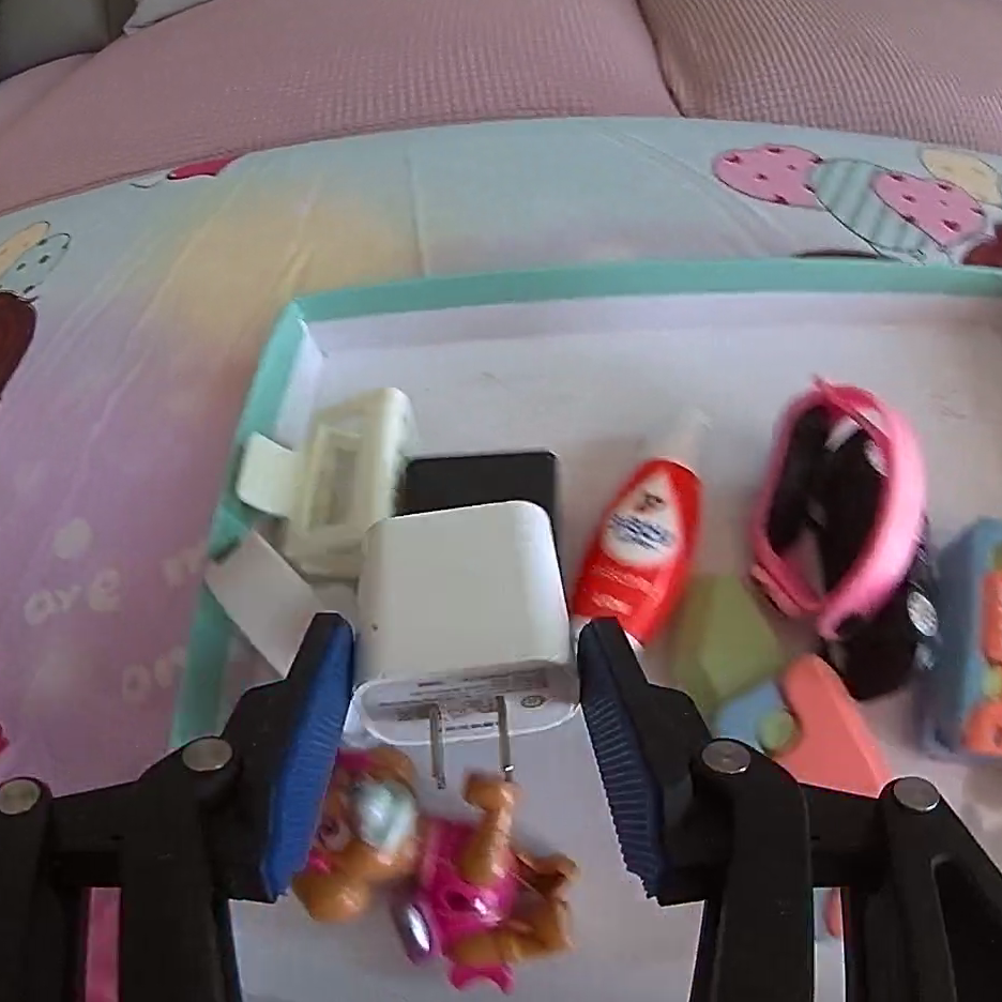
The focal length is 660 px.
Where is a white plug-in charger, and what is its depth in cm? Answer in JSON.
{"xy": [460, 593], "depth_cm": 12.4}
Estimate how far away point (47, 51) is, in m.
0.80
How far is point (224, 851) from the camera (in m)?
0.07
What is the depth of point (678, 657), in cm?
15.8
